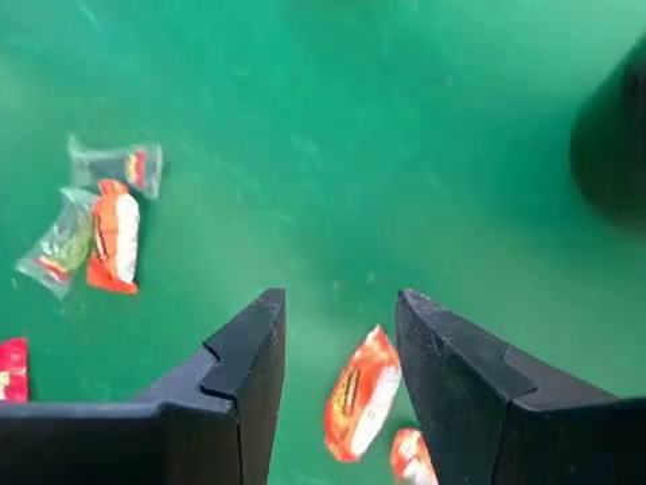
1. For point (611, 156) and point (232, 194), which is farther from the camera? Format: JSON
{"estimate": "point (232, 194)"}
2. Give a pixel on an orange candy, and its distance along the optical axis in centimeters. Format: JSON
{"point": [353, 391], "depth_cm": 27.3}
